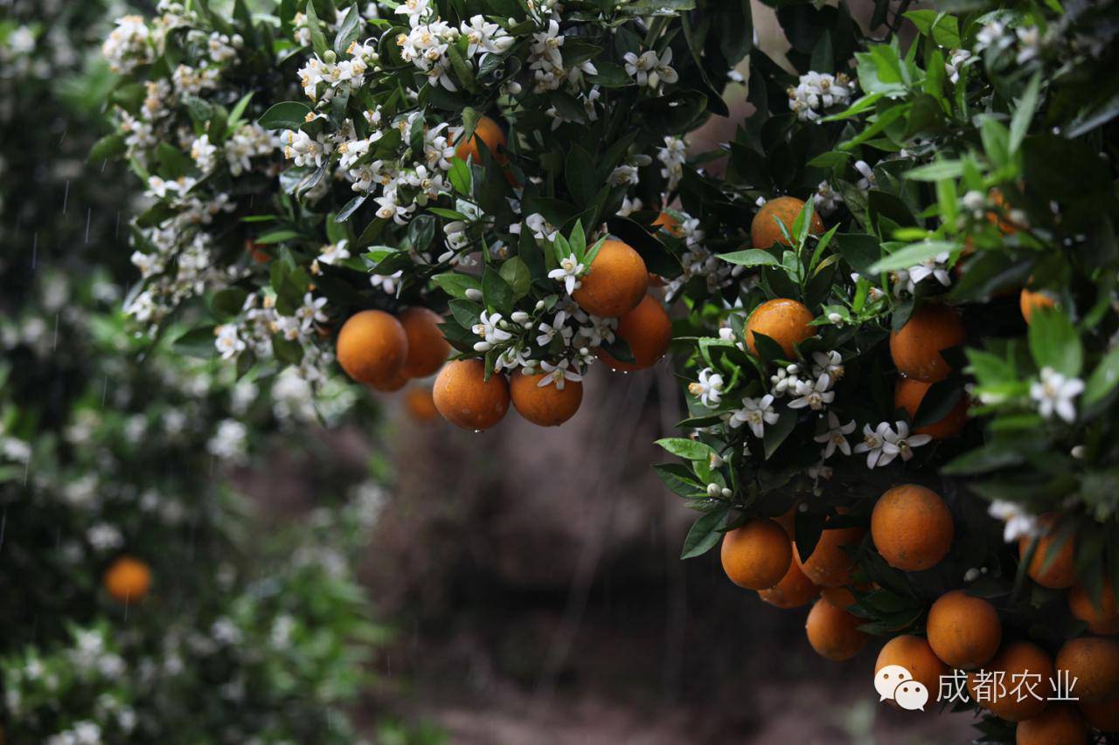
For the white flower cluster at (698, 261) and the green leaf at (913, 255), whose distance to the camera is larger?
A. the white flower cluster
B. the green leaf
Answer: A. the white flower cluster
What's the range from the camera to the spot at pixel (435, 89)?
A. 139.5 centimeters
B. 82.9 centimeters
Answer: A. 139.5 centimeters
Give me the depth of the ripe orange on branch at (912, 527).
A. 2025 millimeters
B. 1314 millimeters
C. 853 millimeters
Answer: B. 1314 millimeters
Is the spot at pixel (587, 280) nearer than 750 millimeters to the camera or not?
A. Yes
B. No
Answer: B. No
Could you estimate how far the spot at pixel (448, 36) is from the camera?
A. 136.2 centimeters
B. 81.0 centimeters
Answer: A. 136.2 centimeters
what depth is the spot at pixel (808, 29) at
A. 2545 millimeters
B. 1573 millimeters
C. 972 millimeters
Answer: B. 1573 millimeters
